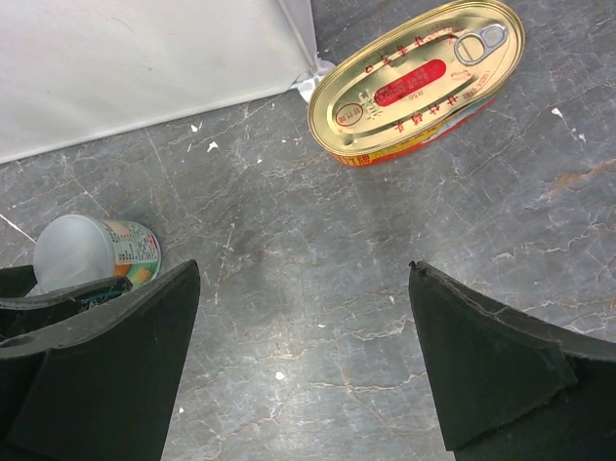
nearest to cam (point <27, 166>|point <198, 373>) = point <198, 373>
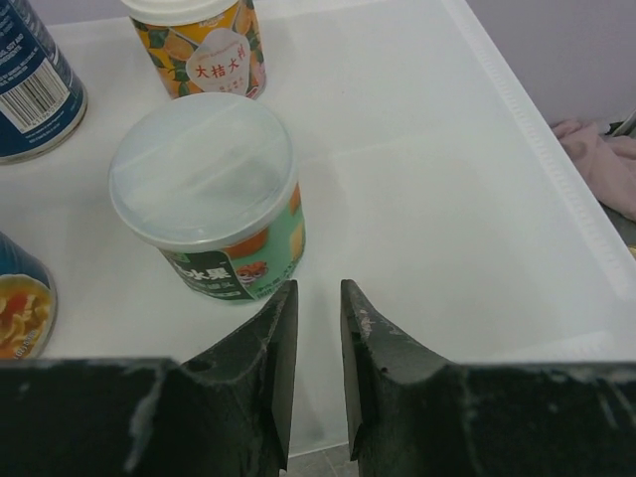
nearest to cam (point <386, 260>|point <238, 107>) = point <238, 107>
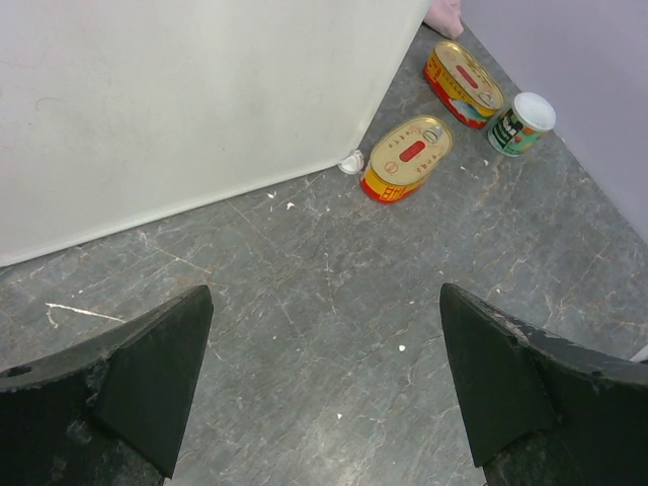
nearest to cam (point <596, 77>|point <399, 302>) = point <399, 302>
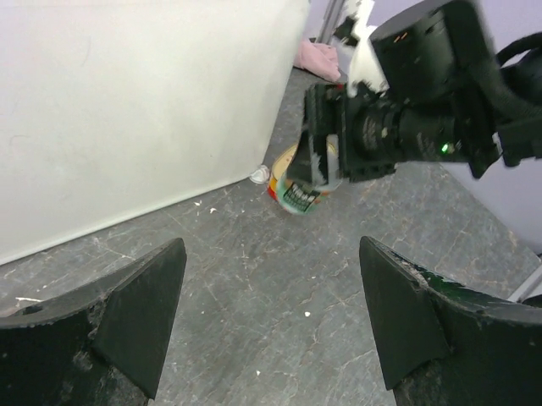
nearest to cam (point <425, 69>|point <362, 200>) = point <425, 69>
